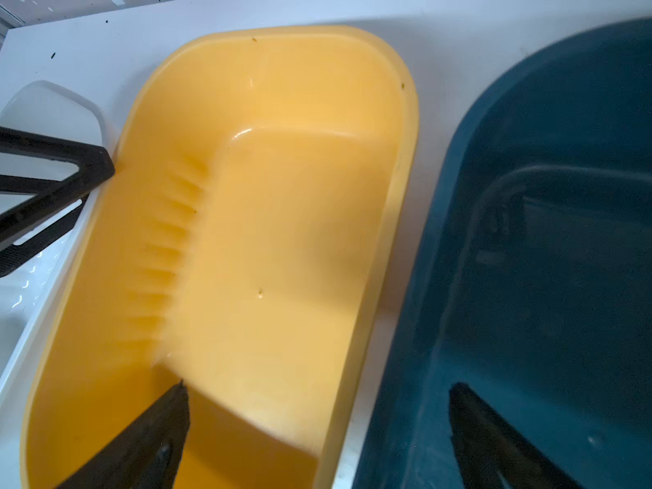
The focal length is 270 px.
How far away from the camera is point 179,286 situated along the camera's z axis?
0.645 feet

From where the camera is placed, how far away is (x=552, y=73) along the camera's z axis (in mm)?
102

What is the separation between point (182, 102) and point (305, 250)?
0.122 m

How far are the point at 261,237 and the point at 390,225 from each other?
0.104 metres

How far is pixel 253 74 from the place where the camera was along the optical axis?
165 mm

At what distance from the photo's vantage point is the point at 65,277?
0.532 ft

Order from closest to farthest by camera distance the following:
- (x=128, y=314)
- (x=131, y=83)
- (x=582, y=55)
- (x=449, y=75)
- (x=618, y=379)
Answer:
(x=582, y=55) < (x=618, y=379) < (x=449, y=75) < (x=128, y=314) < (x=131, y=83)

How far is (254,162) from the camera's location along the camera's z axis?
19.3cm

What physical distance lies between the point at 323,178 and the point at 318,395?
11.9 centimetres

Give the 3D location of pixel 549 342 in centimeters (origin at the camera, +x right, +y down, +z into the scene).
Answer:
(9.9, 4.1, 12.5)

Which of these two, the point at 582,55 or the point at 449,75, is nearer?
the point at 582,55

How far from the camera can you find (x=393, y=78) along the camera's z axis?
0.378ft

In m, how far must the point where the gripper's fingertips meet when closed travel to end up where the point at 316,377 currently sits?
0.063

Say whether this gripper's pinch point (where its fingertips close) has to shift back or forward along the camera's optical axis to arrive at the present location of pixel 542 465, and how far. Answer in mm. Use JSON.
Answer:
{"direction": "back", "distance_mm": 31}

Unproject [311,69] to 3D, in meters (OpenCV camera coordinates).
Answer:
(-0.008, -0.088, 0.146)

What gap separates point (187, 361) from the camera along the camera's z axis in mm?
185

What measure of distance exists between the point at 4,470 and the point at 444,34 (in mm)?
466

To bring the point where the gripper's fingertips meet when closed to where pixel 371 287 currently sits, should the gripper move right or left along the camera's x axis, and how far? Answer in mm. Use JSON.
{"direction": "right", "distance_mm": 20}

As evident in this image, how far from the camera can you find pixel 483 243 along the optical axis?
0.456 ft

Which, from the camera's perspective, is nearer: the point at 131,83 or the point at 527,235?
the point at 527,235

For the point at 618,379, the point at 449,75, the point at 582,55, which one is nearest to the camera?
the point at 582,55

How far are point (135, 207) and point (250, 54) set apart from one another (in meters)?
0.114

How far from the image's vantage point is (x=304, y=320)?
0.162 m

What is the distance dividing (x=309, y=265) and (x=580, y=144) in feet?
0.467

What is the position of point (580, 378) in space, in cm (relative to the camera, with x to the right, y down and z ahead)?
(10.8, 5.3, 12.0)

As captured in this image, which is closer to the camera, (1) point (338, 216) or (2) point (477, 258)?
(2) point (477, 258)

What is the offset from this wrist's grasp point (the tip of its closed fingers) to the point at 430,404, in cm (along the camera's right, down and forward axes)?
(5.4, 2.3, 4.0)
